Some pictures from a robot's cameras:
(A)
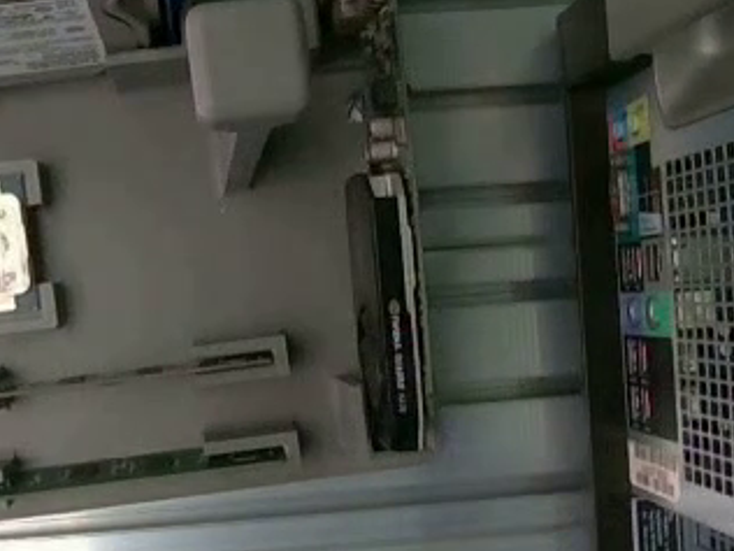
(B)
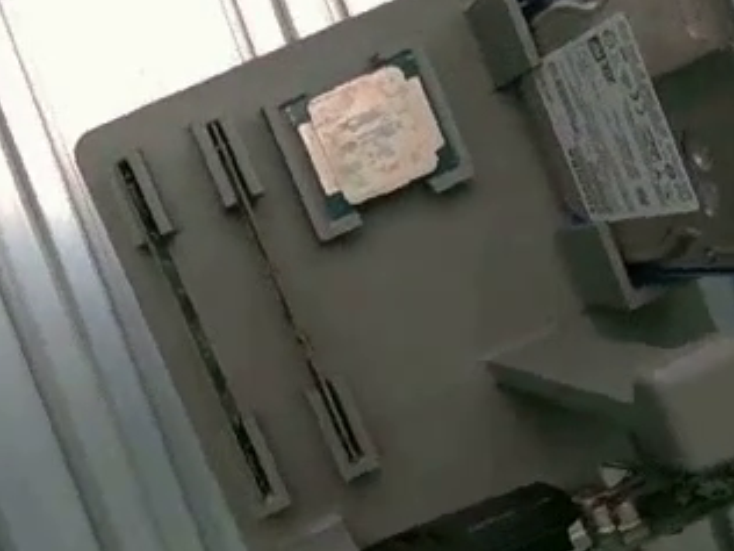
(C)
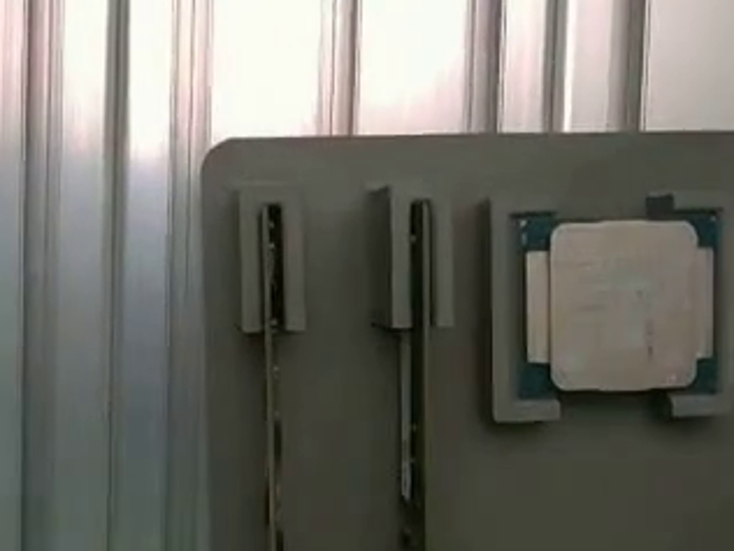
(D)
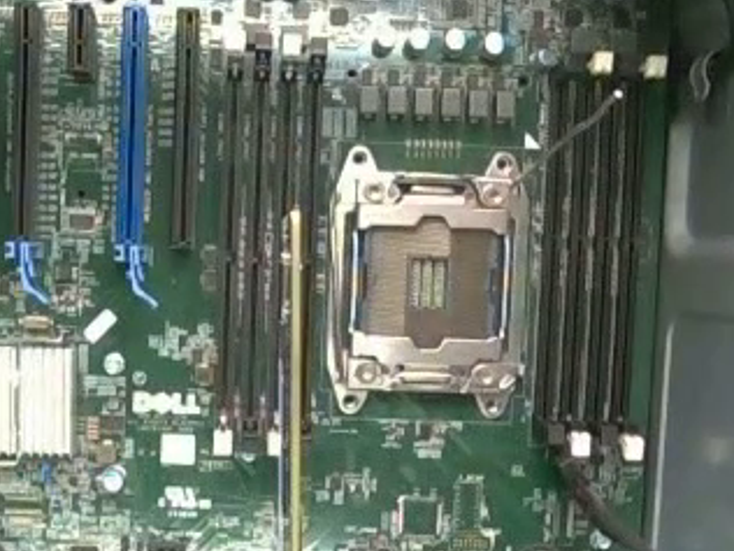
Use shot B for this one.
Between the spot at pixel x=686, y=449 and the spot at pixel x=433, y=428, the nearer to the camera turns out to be the spot at pixel x=686, y=449.
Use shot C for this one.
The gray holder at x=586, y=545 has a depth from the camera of 9.9 inches.
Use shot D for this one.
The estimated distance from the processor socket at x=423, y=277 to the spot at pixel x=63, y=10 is 6.9 inches.
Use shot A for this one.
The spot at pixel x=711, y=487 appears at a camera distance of 12.3 inches.
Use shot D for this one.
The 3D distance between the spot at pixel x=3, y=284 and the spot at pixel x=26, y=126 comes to 2.4 inches.
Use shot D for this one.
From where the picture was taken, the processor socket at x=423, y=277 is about 14.4 inches away.
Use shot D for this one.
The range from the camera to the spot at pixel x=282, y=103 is 14.1 inches.
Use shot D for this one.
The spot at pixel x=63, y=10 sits 13.6 inches from the camera.
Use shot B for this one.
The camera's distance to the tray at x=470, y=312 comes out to 14.3 inches.
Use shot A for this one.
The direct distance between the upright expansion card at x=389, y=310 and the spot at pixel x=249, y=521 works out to 4.8 inches.
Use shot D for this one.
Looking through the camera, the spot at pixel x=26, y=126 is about 13.3 inches away.
